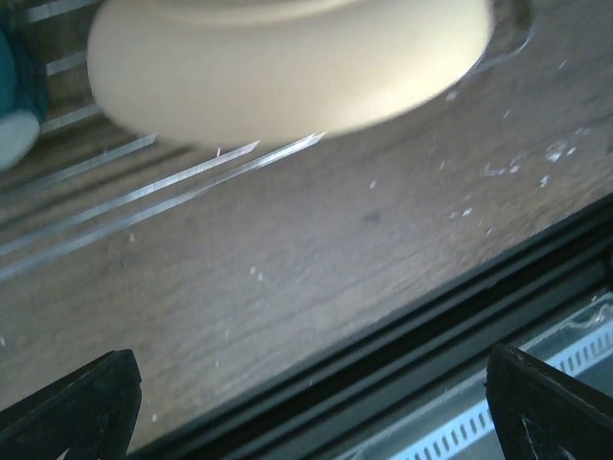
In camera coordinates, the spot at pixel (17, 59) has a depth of 21.4 cm.
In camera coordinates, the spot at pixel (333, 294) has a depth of 32.1 cm.
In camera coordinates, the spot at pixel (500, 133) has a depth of 34.4 cm.
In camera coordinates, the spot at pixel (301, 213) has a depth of 30.5 cm.
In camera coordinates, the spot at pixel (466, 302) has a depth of 35.7 cm.
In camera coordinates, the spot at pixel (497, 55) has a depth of 33.3 cm.
